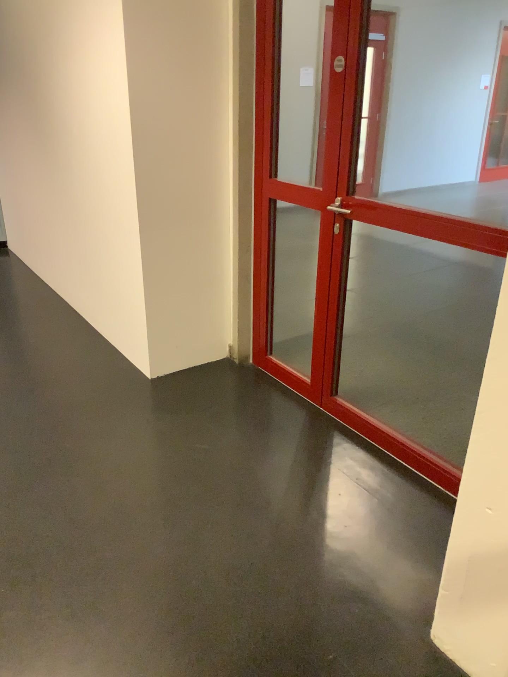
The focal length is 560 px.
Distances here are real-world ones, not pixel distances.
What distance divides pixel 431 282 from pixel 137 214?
287 centimetres

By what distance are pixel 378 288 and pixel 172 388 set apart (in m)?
2.22

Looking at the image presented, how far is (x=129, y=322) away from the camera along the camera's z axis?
3.30m

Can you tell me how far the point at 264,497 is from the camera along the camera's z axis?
2.27 meters

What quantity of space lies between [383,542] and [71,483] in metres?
1.27

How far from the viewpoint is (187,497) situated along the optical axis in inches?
89.2

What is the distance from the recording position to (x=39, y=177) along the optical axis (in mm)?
3959

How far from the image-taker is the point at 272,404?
2943mm

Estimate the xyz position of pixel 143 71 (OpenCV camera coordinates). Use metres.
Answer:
(-0.50, -1.19, 2.56)

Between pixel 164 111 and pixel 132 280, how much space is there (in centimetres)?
92

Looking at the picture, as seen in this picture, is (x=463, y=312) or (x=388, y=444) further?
(x=463, y=312)

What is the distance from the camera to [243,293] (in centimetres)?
324

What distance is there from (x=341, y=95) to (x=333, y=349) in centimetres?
115

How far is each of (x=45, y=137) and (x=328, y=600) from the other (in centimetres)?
333

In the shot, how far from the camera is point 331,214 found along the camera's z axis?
246 cm

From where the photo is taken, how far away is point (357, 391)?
3051mm

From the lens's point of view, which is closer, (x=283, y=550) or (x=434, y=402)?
(x=283, y=550)

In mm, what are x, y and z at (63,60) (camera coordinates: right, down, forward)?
(-1138, -1624, 3367)

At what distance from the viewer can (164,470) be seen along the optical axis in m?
2.42

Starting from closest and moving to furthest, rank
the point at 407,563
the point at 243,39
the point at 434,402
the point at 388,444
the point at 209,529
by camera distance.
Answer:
the point at 407,563 < the point at 209,529 < the point at 388,444 < the point at 243,39 < the point at 434,402

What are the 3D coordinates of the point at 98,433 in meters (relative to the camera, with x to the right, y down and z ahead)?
(-0.74, 0.49, 2.67)

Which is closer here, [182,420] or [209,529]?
[209,529]

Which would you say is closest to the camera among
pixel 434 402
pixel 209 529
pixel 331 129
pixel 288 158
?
pixel 209 529
